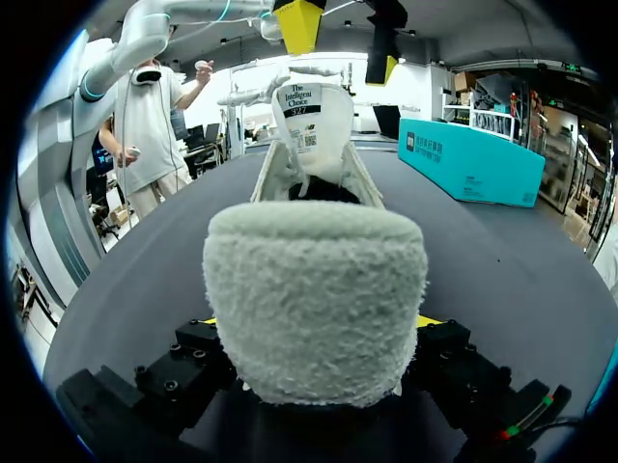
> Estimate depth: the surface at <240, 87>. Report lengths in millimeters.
around 1376 mm
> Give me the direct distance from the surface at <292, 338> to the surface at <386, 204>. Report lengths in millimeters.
around 288 mm
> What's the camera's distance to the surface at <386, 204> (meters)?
around 0.303 m
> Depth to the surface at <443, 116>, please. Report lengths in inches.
around 137.3 in
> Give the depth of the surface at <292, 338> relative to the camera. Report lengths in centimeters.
around 4.6 cm
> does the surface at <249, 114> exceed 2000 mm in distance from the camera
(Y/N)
Y
